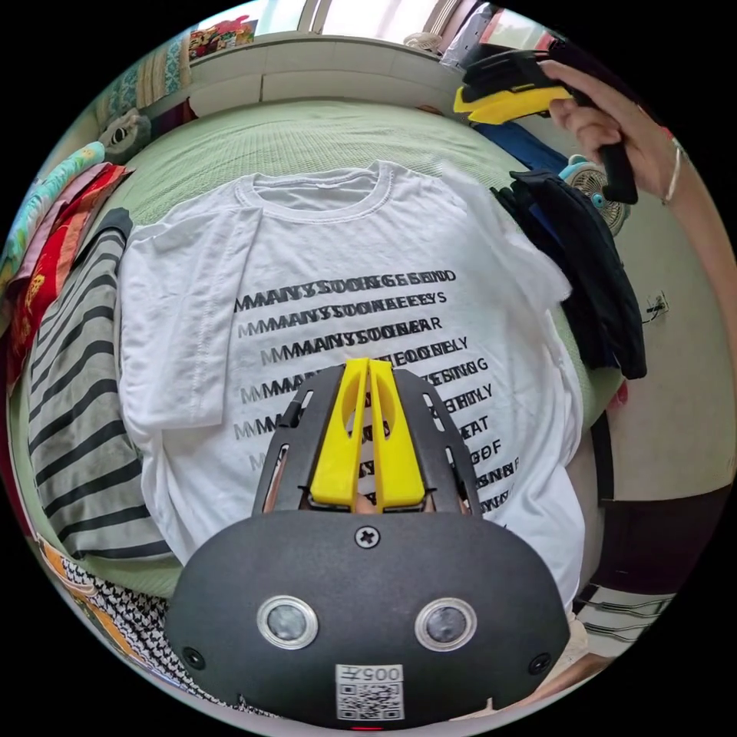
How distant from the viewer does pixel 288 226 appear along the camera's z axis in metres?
0.231

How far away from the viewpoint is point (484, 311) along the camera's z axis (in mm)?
265

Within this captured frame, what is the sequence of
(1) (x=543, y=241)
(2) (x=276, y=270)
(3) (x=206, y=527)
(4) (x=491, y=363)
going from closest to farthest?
(3) (x=206, y=527)
(2) (x=276, y=270)
(4) (x=491, y=363)
(1) (x=543, y=241)

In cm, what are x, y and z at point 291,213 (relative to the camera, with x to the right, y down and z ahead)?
(-11.0, -22.0, 23.7)

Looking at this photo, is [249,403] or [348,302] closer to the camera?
[249,403]

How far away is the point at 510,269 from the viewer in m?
0.300

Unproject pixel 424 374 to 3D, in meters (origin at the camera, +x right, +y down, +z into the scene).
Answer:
(0.057, 0.001, 0.225)

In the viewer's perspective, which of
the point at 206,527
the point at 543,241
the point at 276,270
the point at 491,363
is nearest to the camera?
the point at 206,527

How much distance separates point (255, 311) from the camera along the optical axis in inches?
7.87

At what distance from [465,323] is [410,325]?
7.8 centimetres

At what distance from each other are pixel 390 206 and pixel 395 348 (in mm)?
242

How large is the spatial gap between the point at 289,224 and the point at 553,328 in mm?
441

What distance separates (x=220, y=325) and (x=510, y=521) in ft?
1.303

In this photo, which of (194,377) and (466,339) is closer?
(194,377)

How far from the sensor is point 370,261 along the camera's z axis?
0.246m

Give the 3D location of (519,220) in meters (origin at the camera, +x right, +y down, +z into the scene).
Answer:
(0.333, -0.344, 0.344)

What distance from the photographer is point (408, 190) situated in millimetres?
298

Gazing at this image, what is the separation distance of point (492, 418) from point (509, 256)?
29.7cm

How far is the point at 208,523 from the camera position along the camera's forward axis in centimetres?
14.3

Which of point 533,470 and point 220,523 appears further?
point 533,470

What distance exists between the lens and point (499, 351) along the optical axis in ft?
0.828

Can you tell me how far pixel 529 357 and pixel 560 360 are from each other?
0.275 ft

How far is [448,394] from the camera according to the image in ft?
0.730
